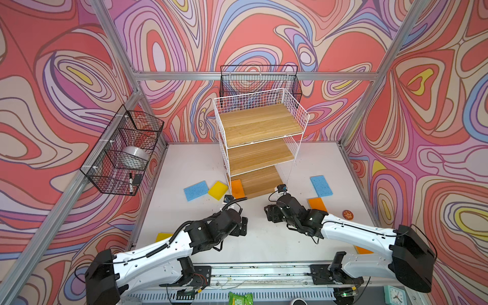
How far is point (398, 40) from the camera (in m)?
0.804
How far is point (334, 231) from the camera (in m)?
0.535
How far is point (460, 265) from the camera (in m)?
0.583
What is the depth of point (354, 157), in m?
1.182
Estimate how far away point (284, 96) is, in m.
0.795
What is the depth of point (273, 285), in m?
0.732
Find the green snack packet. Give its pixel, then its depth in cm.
(247, 299), 68.8 cm
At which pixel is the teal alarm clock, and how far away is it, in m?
(393, 295), 0.688 m
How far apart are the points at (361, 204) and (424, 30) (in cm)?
77.6
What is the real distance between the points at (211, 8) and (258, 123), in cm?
50.5
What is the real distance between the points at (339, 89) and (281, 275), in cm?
96.3
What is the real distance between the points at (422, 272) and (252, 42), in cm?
96.9
